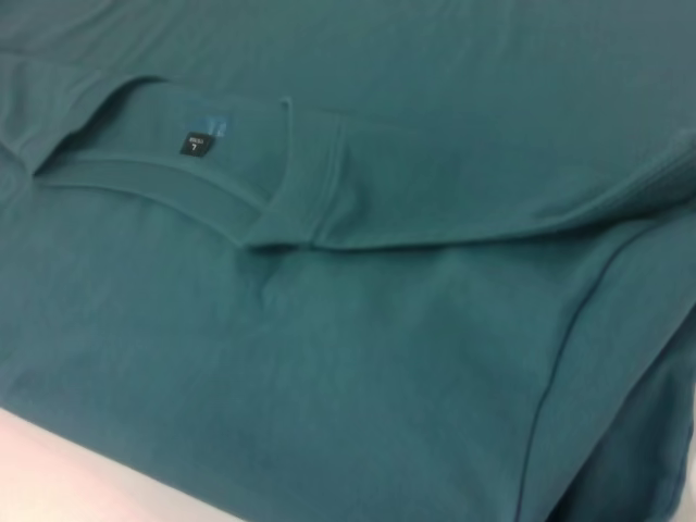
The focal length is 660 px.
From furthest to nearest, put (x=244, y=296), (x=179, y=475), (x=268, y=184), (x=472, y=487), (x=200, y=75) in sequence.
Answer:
1. (x=200, y=75)
2. (x=268, y=184)
3. (x=244, y=296)
4. (x=179, y=475)
5. (x=472, y=487)

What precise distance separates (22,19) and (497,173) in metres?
0.399

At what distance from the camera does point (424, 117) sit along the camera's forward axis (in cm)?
33.1

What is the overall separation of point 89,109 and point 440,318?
274mm

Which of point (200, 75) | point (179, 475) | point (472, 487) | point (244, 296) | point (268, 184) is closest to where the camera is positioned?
point (472, 487)

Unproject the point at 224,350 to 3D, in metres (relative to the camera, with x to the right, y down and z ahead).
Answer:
(-0.055, 0.037, 0.281)

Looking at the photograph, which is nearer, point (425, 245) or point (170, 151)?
point (425, 245)

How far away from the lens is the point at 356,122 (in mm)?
339

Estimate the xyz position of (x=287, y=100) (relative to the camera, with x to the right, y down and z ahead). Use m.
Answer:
(-0.037, -0.090, 0.362)

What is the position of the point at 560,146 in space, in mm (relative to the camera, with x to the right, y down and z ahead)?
(93, -53, 299)

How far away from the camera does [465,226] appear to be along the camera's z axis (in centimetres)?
28.5

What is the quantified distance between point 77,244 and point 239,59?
147 millimetres

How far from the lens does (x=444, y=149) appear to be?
31.7cm

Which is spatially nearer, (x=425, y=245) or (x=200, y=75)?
(x=425, y=245)

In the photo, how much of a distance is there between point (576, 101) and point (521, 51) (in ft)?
0.157

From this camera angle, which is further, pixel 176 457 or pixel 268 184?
pixel 268 184

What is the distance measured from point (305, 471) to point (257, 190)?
14.7cm

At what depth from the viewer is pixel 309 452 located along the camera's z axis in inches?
9.68

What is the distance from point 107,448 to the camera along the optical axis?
0.272 metres

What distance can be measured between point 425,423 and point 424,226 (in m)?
0.091

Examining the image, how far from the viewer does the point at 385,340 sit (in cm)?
26.1

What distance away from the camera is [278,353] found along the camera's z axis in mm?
272

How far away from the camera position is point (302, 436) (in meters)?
0.250
